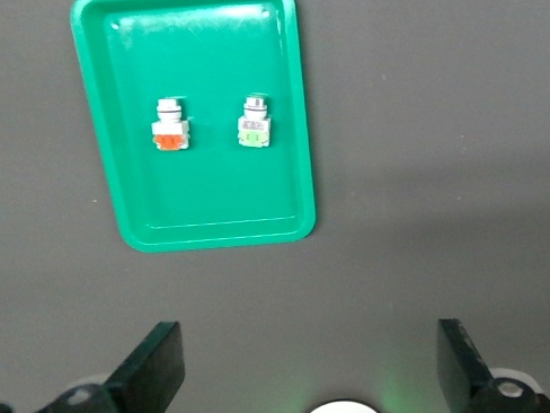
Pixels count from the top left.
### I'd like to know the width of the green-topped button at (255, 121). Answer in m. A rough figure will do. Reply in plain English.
I'd estimate 0.04m.

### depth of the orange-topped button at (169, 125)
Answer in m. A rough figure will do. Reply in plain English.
Looks like 0.54m.

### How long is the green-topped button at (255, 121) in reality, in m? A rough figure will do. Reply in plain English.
It's 0.06m long.

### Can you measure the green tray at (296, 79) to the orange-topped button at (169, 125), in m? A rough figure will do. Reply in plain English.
Roughly 0.17m in a straight line.

